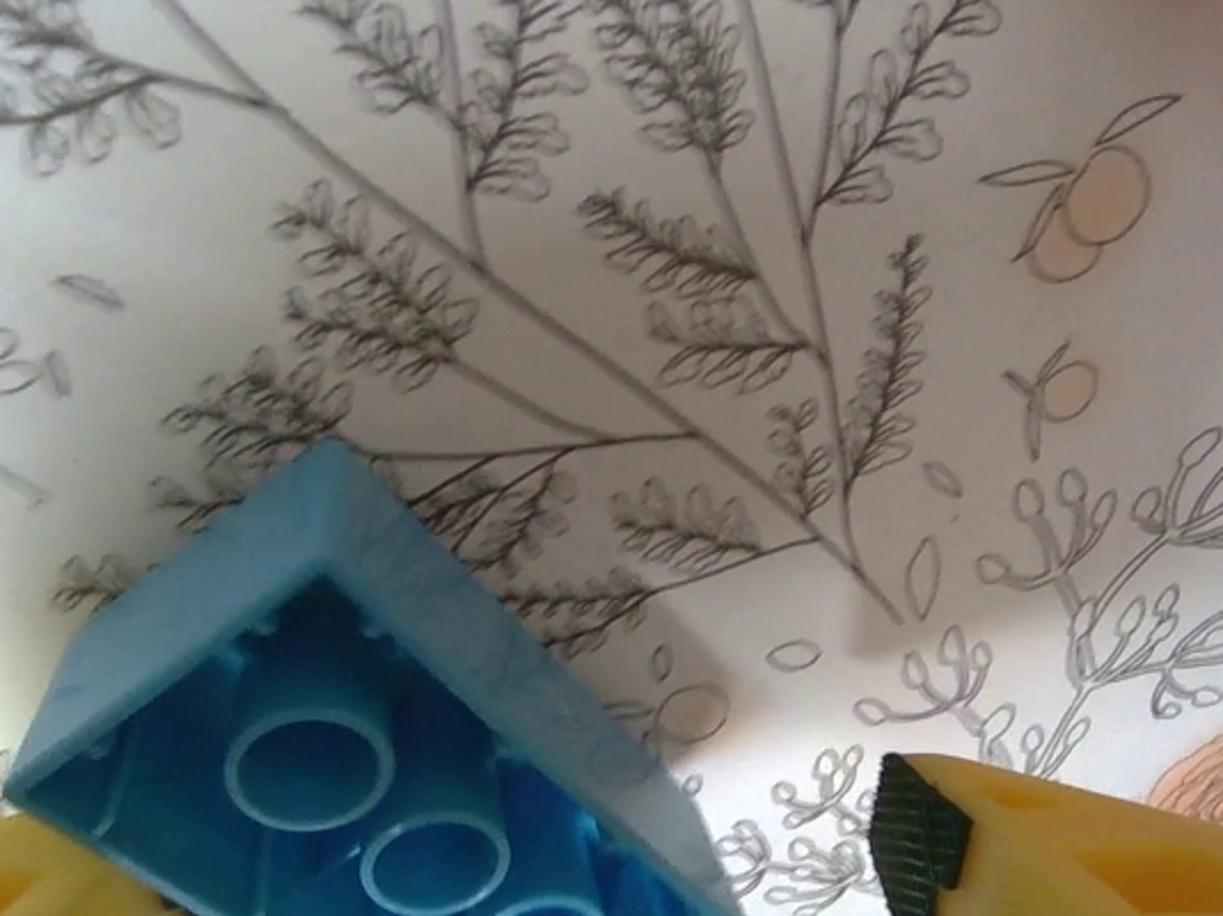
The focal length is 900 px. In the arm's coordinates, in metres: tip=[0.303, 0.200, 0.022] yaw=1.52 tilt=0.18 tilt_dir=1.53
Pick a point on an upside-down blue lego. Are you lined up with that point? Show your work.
Upside-down blue lego: pixel (381, 761)
Where the gripper would land: (558, 802)
Gap right in the image: about -0.016 m
Gap up in the image: about 0.023 m
Image right, in the arm's axes = (cos(yaw), sin(yaw)) = (cos(1.52), sin(1.52)) = (0.051, 0.999)
Image up, in the arm's axes = (-sin(yaw), cos(yaw)) = (-0.999, 0.051)
Move = gap right * image right + gap up * image up = -0.016 * (0.051, 0.999) + 0.023 * (-0.999, 0.051) = (-0.024, -0.015) m
New position = tip + move = (0.303, 0.200) + (-0.024, -0.015) = (0.279, 0.185) m
Distance to move = sqrt((-0.024)^2 + (-0.015)^2) = 0.028 m
Lined up (within 0.02 m)? 0.028 >= 0.02, so no
